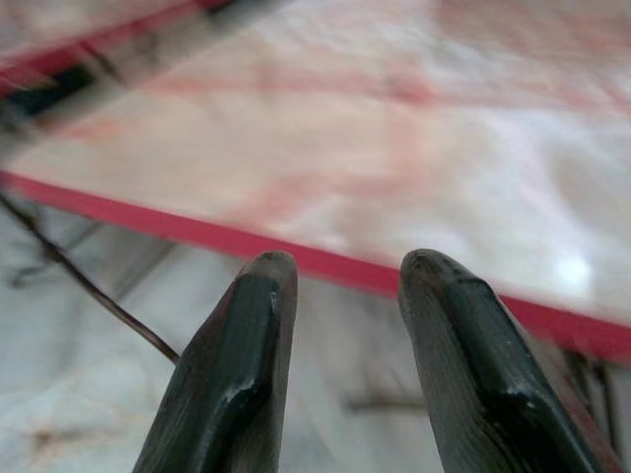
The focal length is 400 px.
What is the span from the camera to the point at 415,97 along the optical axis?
0.252 metres

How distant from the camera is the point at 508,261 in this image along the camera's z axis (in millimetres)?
153

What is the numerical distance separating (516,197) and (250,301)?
149mm

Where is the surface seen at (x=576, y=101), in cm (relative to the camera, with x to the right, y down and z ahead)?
(14.8, -7.8, 22.9)

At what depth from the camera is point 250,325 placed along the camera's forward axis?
0.205 feet

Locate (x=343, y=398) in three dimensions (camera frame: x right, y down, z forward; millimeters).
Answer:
(51, 337, 830)

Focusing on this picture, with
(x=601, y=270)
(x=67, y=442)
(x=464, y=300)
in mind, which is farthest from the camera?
(x=67, y=442)

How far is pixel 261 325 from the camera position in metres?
0.063

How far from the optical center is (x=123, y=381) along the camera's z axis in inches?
33.70

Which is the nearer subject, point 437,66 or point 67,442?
point 437,66

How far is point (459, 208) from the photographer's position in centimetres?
17.4

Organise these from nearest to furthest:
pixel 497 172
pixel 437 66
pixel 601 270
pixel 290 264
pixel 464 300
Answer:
pixel 464 300, pixel 290 264, pixel 601 270, pixel 497 172, pixel 437 66

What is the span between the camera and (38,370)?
88.5cm

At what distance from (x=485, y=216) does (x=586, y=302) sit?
50mm

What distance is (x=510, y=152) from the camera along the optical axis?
0.199 meters

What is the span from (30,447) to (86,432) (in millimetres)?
107

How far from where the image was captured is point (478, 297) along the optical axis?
0.068 m

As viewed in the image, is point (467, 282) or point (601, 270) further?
point (601, 270)

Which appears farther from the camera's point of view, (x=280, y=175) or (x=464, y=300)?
(x=280, y=175)

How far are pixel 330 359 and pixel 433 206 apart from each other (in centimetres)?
75.5

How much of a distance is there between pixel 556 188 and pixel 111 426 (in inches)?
36.13

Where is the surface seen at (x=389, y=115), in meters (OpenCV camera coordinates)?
(0.042, -0.072, 0.238)

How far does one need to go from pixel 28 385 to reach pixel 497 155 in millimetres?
1048
